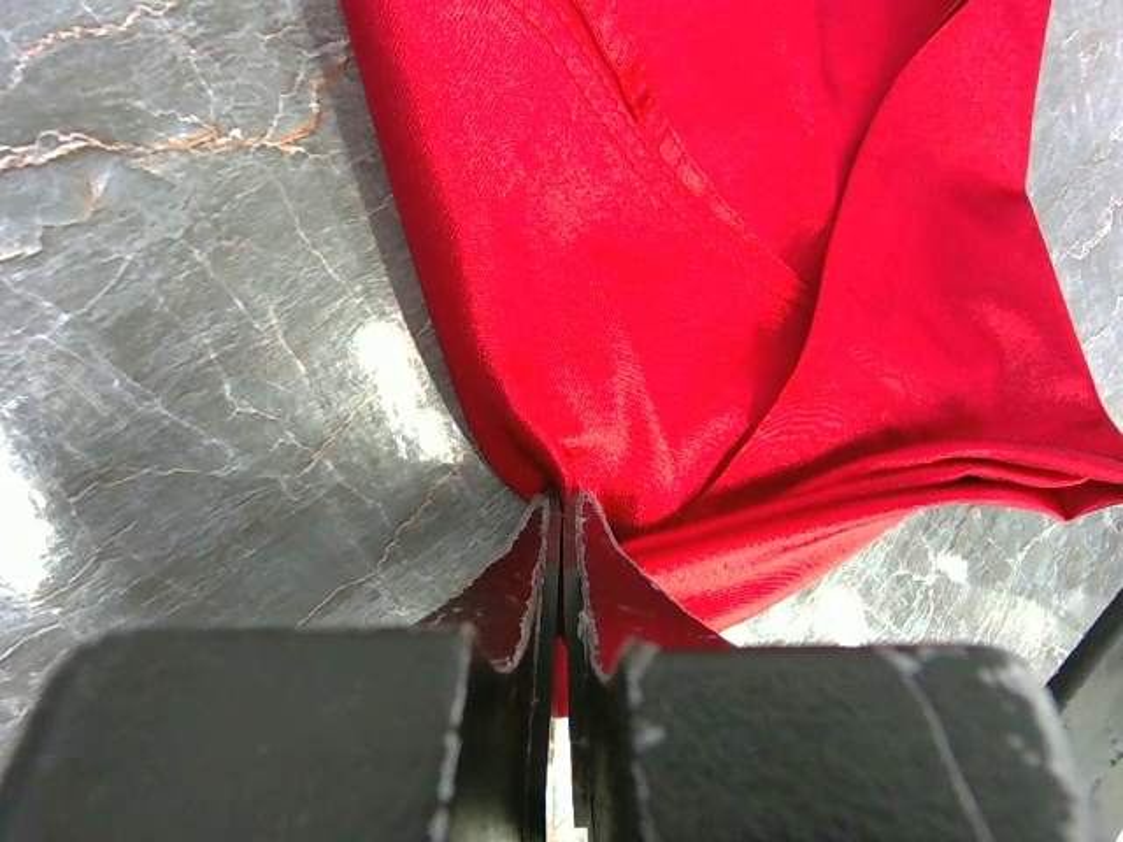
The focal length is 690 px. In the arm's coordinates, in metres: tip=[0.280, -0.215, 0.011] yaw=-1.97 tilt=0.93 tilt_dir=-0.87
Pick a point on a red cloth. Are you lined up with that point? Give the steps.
Red cloth: pixel (734, 271)
Spot straight below the gripper: (550, 505)
Offset right in the image ≈ 0.055 m
Offset up in the image ≈ 0.056 m
Image right, in the arm's axes = (cos(yaw), sin(yaw)) = (cos(-1.97), sin(-1.97)) = (-0.389, -0.921)
Image up, in the arm's axes = (-sin(yaw), cos(yaw)) = (0.921, -0.389)
Move = offset right * image right + offset up * image up = 0.055 * (-0.389, -0.921) + 0.056 * (0.921, -0.389) = (0.030, -0.072) m
Target = tip + move = (0.280, -0.215) + (0.030, -0.072) = (0.310, -0.287) m
Length of the move = sqrt(0.030^2 + (-0.072)^2) = 0.078 m
Lined up (within 0.02 m)? 0.078 >= 0.02, so no
